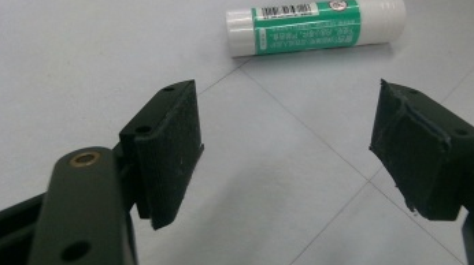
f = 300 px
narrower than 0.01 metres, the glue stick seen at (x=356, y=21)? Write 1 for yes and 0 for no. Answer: 0
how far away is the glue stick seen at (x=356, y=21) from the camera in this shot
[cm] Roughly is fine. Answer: approx. 16 centimetres
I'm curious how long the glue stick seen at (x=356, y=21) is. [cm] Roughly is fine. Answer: approx. 9 centimetres
